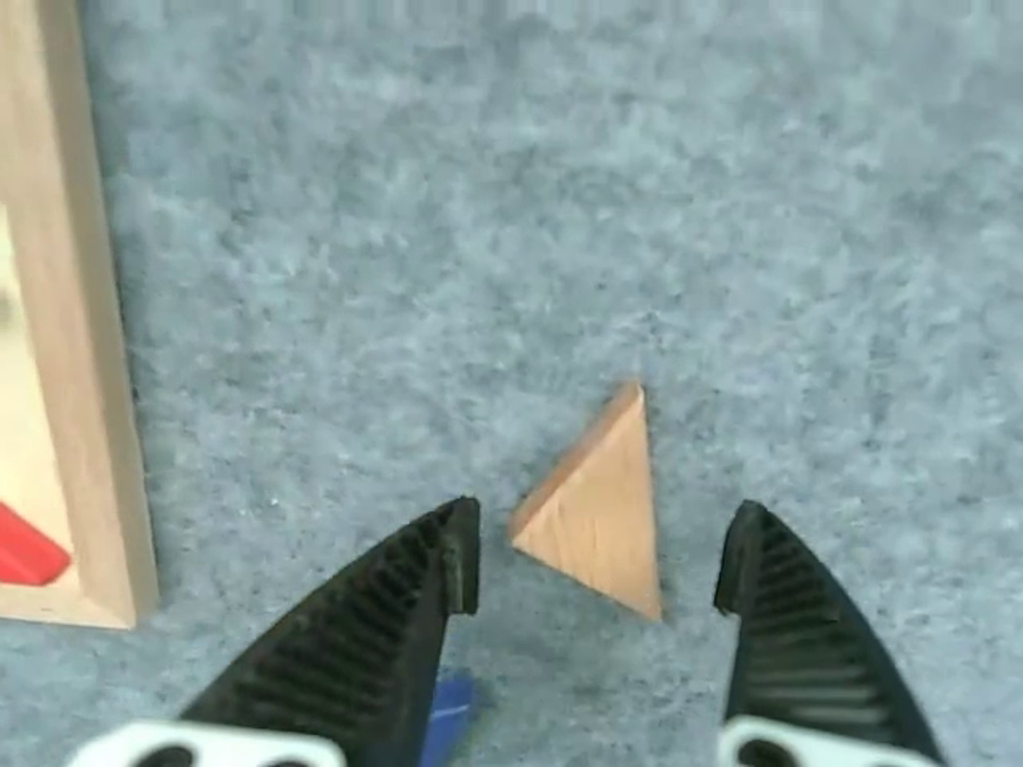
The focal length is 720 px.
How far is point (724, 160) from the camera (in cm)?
10.5
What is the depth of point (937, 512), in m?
0.130
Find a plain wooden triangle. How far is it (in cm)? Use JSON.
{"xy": [598, 507], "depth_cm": 12.1}
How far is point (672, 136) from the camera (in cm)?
10.4
